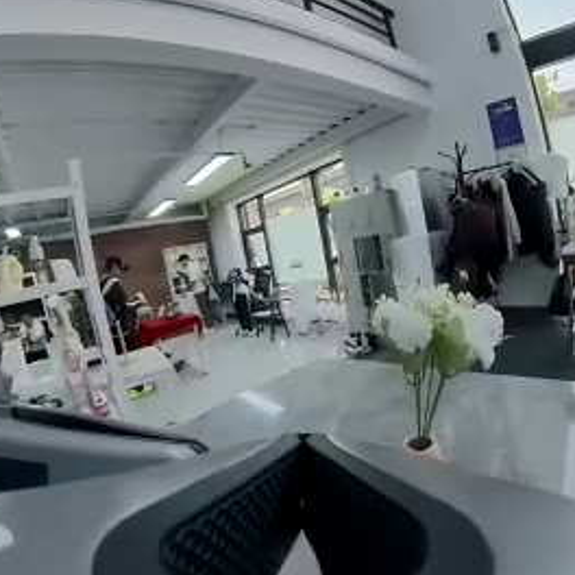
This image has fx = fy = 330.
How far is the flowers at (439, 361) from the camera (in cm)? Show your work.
Actual size ≈ 10.5 cm
Edge pixels: (403, 373), (499, 343)
Size in the image = √((499 - 403)² + (373 - 343)²) = 101 px
Distance = focal length × actual size / size in the image = 330 × 10.5 / 101 = 34.3 cm
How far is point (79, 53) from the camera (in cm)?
137.0
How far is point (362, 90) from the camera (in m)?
2.698
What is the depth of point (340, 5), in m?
2.875
